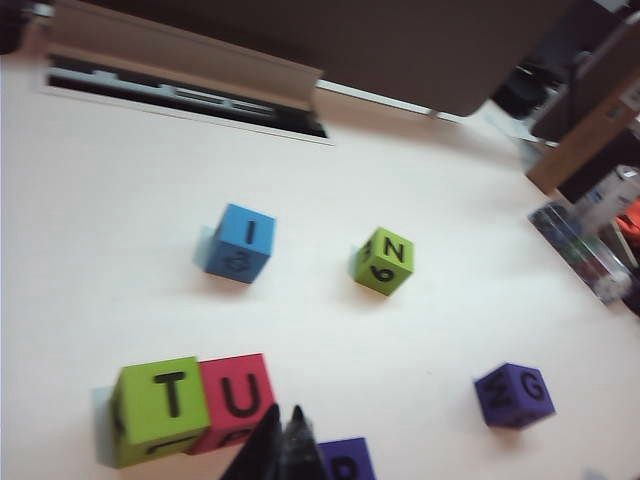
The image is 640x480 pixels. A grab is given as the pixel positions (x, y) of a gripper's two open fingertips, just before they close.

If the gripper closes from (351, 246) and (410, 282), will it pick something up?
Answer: Yes

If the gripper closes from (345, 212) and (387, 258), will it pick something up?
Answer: No

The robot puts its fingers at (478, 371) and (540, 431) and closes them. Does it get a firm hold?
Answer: Yes

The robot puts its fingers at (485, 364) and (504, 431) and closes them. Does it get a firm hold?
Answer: Yes

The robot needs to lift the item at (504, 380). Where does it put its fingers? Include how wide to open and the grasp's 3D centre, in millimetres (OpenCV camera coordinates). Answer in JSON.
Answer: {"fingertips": [[489, 367], [530, 433]], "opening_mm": 75, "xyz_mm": [195, 171, 494]}

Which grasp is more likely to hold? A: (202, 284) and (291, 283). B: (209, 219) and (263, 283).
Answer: B

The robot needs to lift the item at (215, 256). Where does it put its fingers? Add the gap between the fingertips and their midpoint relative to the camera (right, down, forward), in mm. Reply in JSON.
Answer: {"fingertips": [[202, 236], [272, 258]], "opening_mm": 73, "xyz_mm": [-90, 7, 452]}

